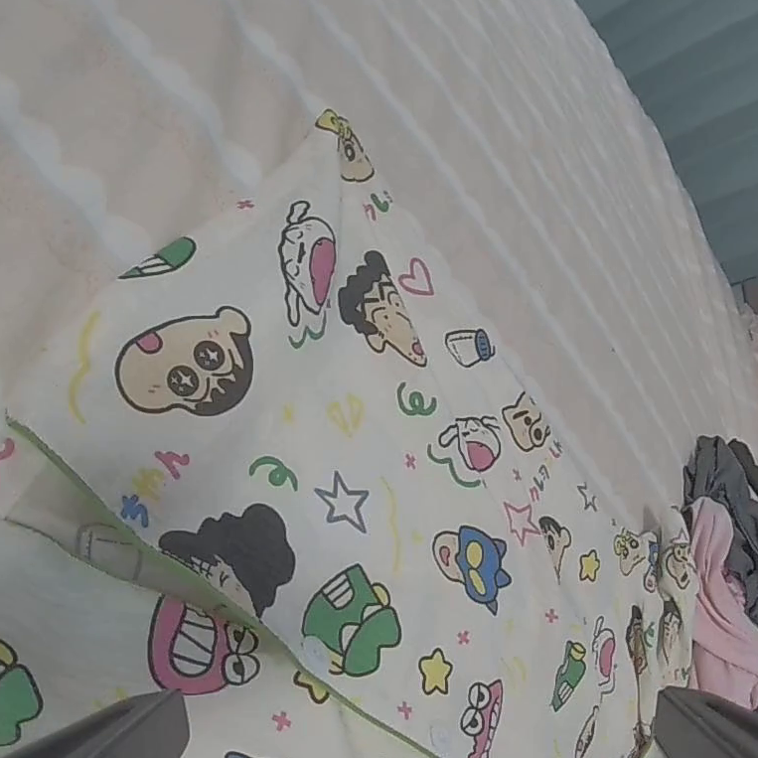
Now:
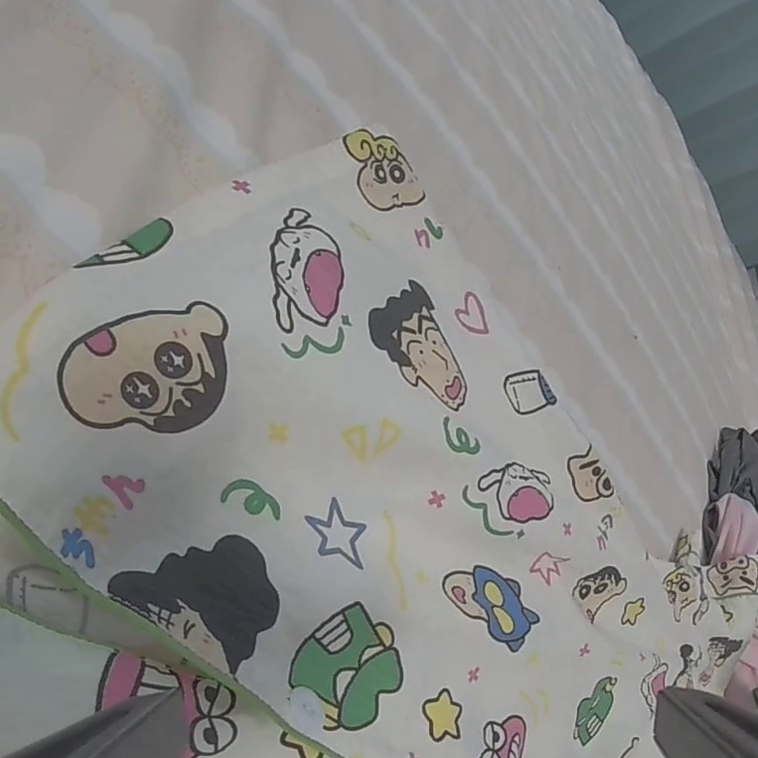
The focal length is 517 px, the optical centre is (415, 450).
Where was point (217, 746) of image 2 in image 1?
[243, 678]
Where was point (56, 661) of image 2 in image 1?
[117, 600]
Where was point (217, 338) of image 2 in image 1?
[243, 335]
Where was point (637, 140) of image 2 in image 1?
[622, 163]
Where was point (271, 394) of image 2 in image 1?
[285, 381]
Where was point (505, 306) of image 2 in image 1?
[490, 320]
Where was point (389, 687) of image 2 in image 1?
[389, 643]
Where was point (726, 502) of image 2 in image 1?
[700, 505]
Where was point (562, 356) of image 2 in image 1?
[542, 365]
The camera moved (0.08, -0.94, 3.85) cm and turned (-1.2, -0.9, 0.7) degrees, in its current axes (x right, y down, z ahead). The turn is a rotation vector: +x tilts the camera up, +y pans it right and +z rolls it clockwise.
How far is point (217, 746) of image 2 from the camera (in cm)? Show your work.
Same point in image 1: (243, 678)
Lens distortion: too large to triangulate
Depth by eye ≈ 14.2 cm
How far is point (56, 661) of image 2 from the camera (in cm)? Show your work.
Same point in image 1: (117, 600)
Lens distortion: too large to triangulate
Depth by eye ≈ 11.5 cm
